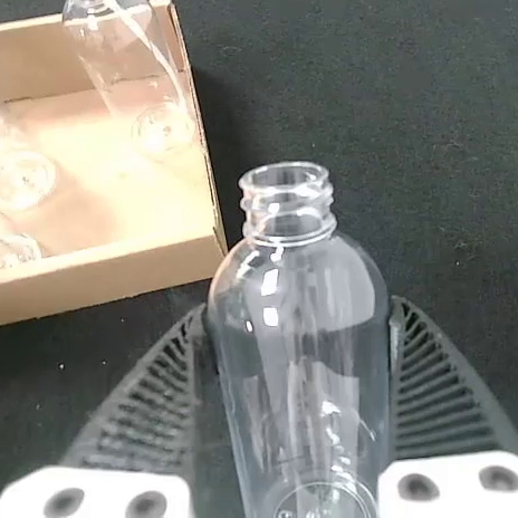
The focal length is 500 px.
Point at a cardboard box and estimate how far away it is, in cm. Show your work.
Pixel: (128, 224)
Edges: (45, 16), (99, 303)
Apparent size = √((99 - 45)² + (303 - 16)²) = 292 px
True size ≈ 16.7 cm
Depth = focal length × true size / apparent size = 500 × 16.7 / 292 = 28.6 cm
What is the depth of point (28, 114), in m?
0.314
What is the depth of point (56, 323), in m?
0.263
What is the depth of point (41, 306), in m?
0.253
